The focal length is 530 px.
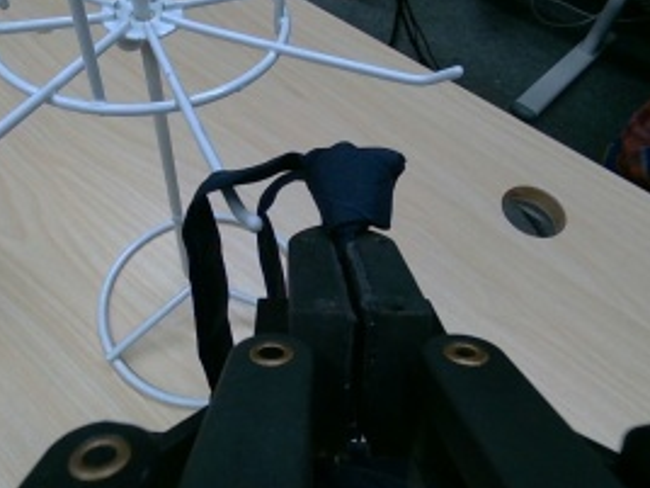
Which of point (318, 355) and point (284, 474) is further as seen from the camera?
point (318, 355)

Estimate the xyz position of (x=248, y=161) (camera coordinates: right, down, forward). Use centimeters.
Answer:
(-6.0, -6.5, 41.0)

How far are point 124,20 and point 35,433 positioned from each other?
232 millimetres

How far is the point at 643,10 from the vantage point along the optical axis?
6.109 ft

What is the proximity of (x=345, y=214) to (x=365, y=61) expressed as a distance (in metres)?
0.418

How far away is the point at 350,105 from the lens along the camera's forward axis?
0.458 metres

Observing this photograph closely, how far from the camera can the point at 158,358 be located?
0.315 metres

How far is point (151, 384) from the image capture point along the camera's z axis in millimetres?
306

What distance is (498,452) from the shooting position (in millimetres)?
57

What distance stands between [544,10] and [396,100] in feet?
5.667

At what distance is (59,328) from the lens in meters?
0.317

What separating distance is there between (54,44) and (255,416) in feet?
1.651

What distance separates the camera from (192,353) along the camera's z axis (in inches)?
12.57

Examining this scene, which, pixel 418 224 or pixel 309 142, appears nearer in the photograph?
pixel 418 224

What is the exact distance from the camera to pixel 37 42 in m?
0.458

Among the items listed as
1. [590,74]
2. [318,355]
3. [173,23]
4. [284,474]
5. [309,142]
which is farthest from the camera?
[590,74]

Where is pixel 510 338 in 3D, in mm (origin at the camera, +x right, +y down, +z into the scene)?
(120, 62, 352)

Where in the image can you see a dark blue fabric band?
[357, 185]
